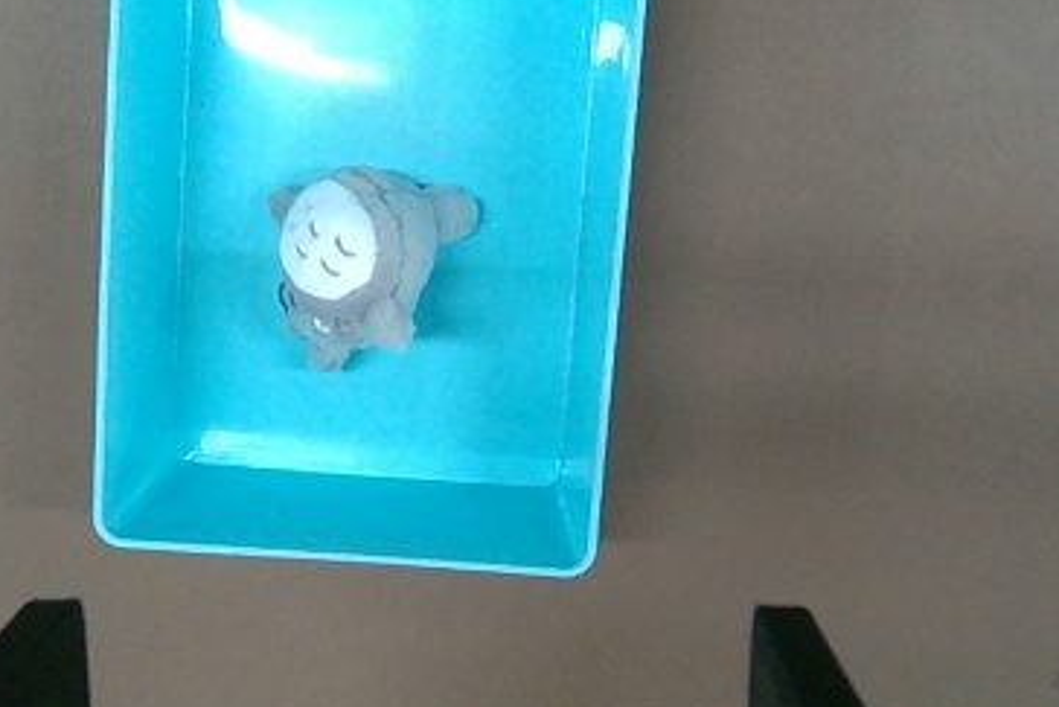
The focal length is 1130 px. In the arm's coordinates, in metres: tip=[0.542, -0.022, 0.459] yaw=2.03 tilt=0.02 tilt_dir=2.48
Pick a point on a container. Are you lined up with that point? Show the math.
Container: at (112, 208)
Where the gripper would land: (460, 289)
Gap right in the image ≈ -0.160 m
Gap up in the image ≈ 0.053 m
Image right, in the arm's axes = (cos(yaw), sin(yaw)) = (cos(2.03), sin(2.03)) = (-0.443, 0.896)
Image up, in the arm's axes = (-sin(yaw), cos(yaw)) = (-0.896, -0.443)
Move = gap right × image right + gap up × image up = -0.160 × (-0.443, 0.896) + 0.053 × (-0.896, -0.443) = (0.023, -0.167) m
Goal = tip + move = (0.542, -0.022) + (0.023, -0.167) = (0.565, -0.189) m
Distance to move = √(0.023² + (-0.167)²) = 0.169 m
Lined up (within 0.02 m)? 0.169 ≥ 0.02, so no
